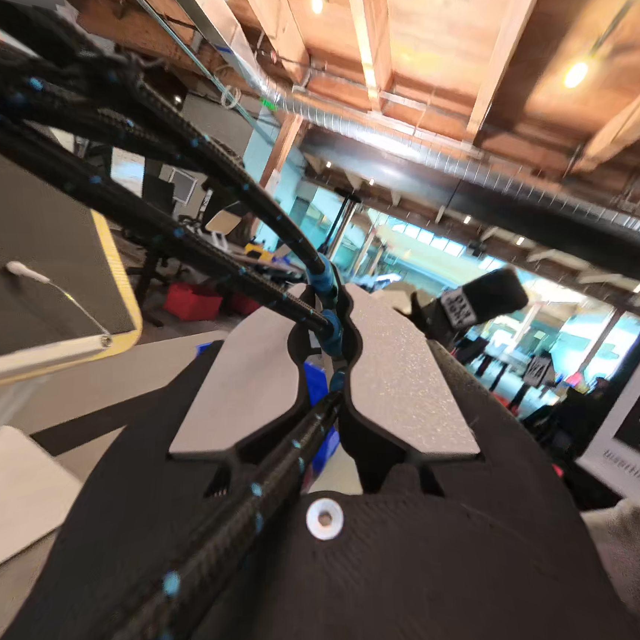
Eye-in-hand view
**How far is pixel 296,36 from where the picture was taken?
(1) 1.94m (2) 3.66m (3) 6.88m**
2

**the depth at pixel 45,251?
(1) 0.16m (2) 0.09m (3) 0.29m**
3

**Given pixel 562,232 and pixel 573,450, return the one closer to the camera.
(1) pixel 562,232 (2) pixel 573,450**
2

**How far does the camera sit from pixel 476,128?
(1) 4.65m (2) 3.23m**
2

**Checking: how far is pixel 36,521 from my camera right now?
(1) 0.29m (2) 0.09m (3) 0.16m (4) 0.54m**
1

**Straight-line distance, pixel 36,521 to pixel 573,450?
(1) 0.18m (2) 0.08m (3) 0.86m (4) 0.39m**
3

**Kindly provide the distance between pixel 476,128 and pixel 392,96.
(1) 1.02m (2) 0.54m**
1

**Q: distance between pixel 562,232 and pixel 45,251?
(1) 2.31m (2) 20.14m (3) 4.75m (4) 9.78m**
3

